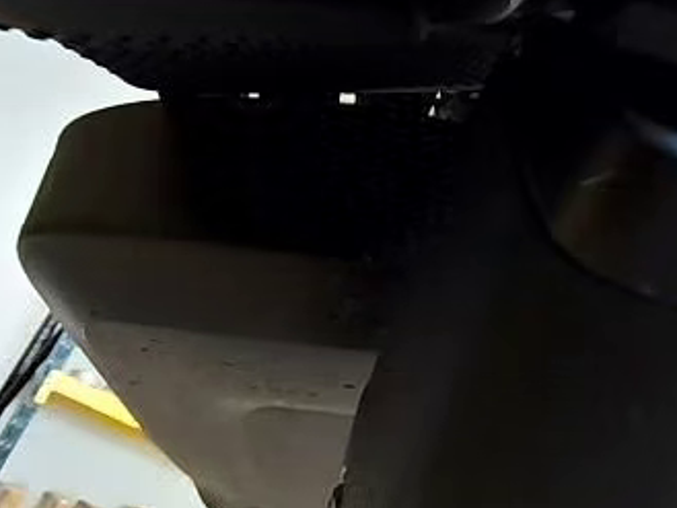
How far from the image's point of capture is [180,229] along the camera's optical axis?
13.4 cm

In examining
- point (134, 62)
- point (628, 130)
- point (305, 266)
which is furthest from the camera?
point (305, 266)

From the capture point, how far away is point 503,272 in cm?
6.3

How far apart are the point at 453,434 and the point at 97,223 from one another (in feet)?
0.337

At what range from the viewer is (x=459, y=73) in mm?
74

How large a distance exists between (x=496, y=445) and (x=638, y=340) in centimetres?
1.9

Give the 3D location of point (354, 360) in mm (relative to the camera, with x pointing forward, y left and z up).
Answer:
(101, -3, -17)

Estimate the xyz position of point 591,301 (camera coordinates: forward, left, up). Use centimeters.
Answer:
(6.0, -2.4, -0.5)

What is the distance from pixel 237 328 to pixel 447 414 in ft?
0.234

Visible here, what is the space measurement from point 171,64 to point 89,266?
0.078 m

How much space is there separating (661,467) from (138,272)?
10.8cm

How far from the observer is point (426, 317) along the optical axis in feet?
0.235

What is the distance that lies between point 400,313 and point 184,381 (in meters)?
0.092

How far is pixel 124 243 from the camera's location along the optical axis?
14.0cm

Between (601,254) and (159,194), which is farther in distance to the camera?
(159,194)

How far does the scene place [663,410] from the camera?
64mm

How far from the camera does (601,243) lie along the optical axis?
0.188 ft

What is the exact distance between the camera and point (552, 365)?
64 mm

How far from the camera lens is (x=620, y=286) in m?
0.059

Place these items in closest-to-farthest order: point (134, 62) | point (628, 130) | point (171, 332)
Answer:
point (628, 130)
point (134, 62)
point (171, 332)

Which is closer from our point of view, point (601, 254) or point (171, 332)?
point (601, 254)

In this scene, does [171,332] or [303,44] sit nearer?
[303,44]

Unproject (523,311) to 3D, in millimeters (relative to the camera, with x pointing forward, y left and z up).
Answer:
(62, -18, -6)
